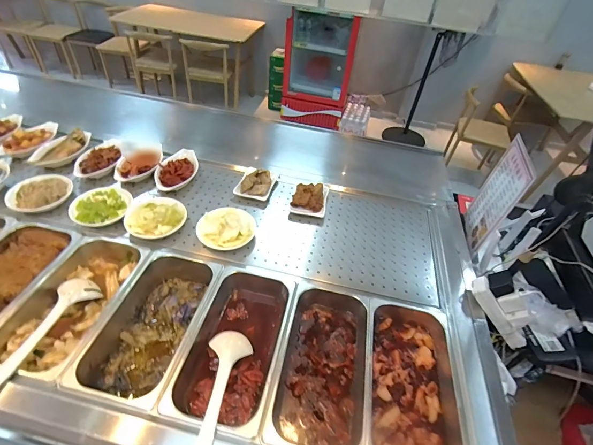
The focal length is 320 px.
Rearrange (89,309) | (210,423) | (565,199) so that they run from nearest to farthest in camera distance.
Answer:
(210,423) → (565,199) → (89,309)

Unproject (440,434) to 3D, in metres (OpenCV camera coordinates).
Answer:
(0.254, 0.376, 0.574)

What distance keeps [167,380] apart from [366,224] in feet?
2.01

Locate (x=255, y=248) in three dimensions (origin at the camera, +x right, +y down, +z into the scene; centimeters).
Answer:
(-10.3, 6.6, 80.9)

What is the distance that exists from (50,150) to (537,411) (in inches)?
68.83

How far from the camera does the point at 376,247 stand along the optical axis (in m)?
0.86

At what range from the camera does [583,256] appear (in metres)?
0.91

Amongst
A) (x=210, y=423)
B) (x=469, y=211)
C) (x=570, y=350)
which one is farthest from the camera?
(x=469, y=211)

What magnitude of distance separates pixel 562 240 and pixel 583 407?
24.81 inches

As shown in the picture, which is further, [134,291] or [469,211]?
[469,211]

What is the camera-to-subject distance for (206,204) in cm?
90.9

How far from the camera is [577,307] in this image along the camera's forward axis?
0.84 m

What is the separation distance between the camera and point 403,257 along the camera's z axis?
831 mm

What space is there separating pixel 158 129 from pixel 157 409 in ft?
8.28

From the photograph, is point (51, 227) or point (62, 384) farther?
point (51, 227)

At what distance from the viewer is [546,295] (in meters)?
0.86

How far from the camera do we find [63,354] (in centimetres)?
60.0

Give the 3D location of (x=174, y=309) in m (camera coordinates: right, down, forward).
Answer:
(-0.276, 0.198, 0.736)

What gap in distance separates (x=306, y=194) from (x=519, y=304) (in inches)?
22.28

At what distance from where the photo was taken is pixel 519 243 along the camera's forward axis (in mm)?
931

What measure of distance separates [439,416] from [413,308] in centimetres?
20.9

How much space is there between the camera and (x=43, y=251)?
0.76 meters

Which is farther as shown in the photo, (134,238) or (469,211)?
(469,211)
